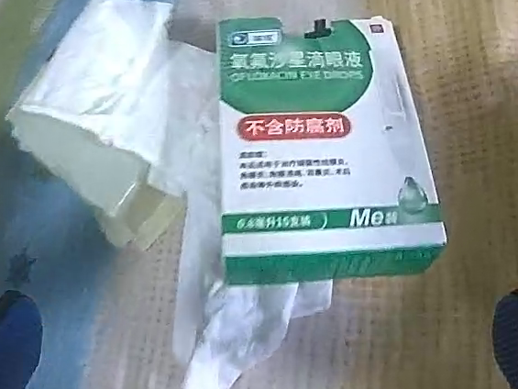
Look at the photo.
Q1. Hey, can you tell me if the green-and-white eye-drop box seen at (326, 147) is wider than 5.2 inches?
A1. no

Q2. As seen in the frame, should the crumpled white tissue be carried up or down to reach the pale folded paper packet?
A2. up

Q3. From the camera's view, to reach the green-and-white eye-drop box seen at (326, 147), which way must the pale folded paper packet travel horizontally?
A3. right

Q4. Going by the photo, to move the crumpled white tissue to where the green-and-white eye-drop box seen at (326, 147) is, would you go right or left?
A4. right

